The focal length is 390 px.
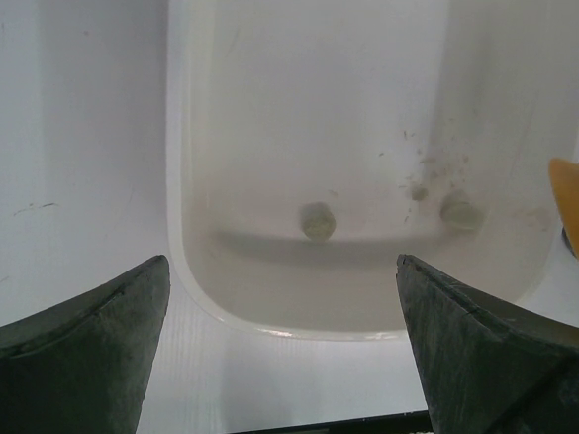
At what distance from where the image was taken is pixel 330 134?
0.352 meters

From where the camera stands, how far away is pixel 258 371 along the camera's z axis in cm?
37.5

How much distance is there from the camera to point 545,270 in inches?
13.07

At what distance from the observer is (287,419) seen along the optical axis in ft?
1.291

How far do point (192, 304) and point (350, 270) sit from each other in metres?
0.153

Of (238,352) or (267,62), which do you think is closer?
(267,62)

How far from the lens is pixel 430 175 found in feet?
1.269

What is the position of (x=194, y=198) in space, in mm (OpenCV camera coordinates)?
(-81, -16, 328)

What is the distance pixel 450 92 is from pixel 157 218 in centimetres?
30.2

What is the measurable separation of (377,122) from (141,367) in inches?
12.08

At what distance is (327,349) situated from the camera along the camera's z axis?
1.282 feet

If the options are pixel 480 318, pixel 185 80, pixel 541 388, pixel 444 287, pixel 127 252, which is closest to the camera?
pixel 541 388

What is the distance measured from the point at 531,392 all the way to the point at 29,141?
0.341 metres

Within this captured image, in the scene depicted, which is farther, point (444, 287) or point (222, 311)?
point (222, 311)

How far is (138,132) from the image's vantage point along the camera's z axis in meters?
0.310

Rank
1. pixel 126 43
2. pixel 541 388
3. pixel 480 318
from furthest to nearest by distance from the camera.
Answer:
pixel 126 43
pixel 480 318
pixel 541 388

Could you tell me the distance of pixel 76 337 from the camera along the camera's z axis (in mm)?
84

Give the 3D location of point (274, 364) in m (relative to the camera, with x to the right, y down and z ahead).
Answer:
(-0.015, 0.145, 0.378)

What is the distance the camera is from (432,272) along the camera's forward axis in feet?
0.393

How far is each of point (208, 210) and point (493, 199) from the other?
281 mm

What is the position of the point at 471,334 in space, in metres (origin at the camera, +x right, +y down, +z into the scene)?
(0.043, 0.027, 0.089)

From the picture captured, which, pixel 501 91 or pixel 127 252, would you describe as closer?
pixel 127 252

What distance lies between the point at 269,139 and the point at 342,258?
0.437 feet
